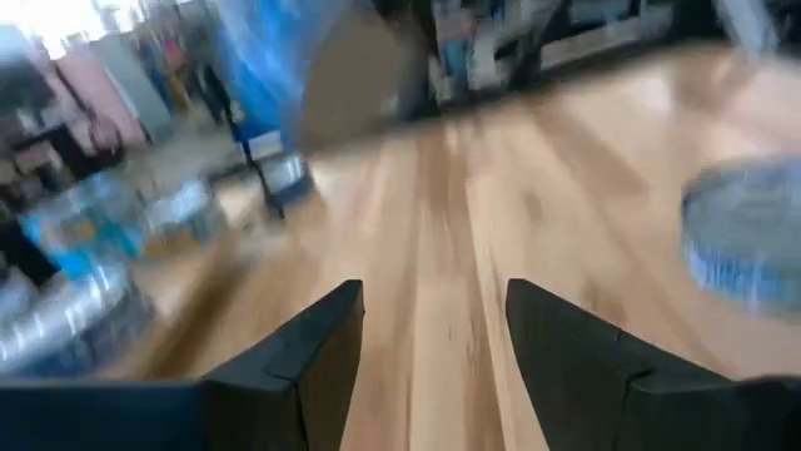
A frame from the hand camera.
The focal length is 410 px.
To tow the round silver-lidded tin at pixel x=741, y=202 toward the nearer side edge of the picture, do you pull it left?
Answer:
No
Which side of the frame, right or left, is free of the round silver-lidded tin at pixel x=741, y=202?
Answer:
Left
